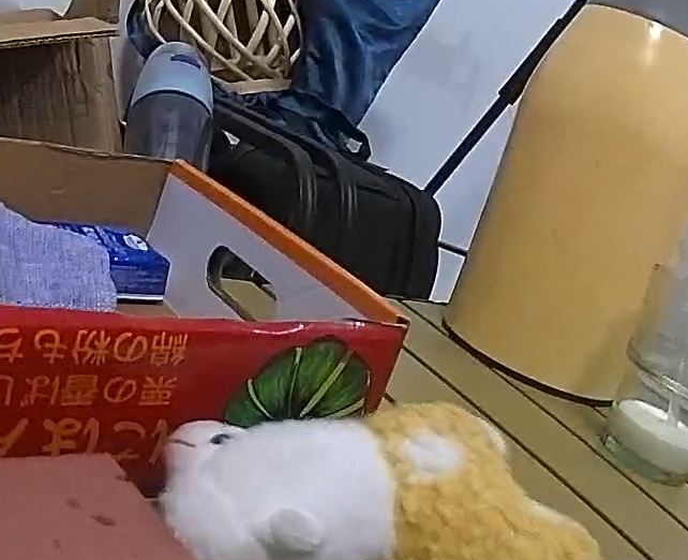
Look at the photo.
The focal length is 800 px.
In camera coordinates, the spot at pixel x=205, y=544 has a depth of 19.4 cm.
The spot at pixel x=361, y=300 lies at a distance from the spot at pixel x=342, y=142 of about 65.3 cm.
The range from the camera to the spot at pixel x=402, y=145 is 127.3 cm.
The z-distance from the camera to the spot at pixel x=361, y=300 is 30.4 cm.
